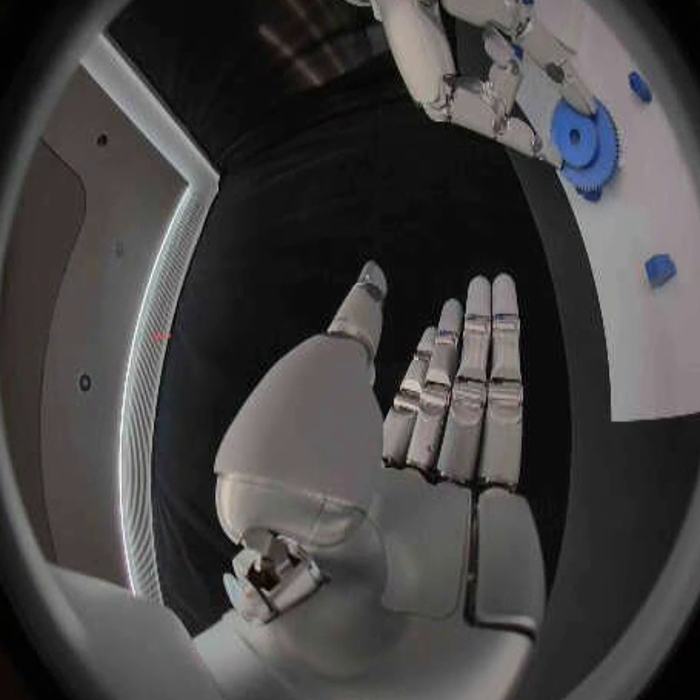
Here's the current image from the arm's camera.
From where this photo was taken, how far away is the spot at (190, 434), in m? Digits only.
0.770

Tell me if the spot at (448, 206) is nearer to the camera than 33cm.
no

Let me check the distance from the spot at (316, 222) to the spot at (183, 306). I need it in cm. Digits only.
94.6

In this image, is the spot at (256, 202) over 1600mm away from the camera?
no

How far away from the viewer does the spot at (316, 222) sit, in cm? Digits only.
81.1

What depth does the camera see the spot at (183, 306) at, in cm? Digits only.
104.7

